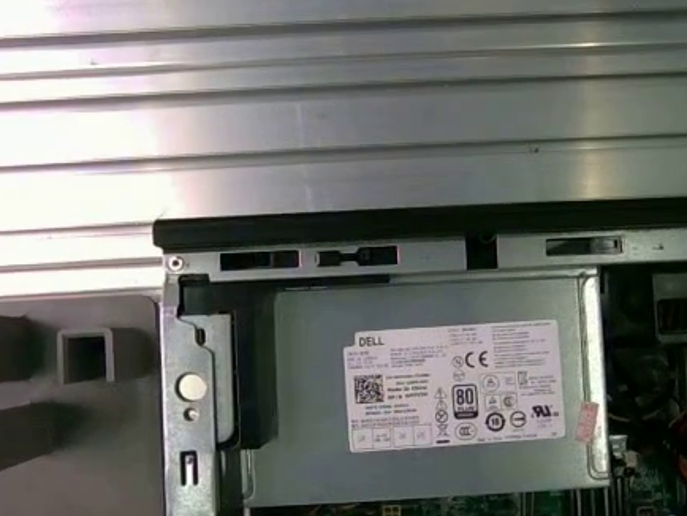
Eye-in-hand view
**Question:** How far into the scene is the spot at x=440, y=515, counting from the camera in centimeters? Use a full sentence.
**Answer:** By my estimate, the spot at x=440, y=515 is 34.3 centimetres from the camera.

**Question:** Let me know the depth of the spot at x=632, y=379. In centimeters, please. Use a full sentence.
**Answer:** From where the picture was taken, the spot at x=632, y=379 is about 35.5 centimetres away.

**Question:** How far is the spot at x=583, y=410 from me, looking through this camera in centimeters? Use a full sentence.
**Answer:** The camera depth at the spot at x=583, y=410 is 21.4 centimetres.

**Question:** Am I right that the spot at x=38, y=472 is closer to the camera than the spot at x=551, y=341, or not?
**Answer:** no

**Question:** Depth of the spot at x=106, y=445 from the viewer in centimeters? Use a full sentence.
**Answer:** The range from the camera to the spot at x=106, y=445 is 37.2 centimetres.

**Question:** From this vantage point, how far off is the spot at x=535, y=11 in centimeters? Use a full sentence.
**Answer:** The distance from the camera to the spot at x=535, y=11 comes out to 39.6 centimetres.

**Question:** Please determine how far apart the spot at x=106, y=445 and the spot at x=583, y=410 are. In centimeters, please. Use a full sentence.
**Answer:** Measured point to point, the spot at x=106, y=445 and the spot at x=583, y=410 are 28.2 centimetres apart.

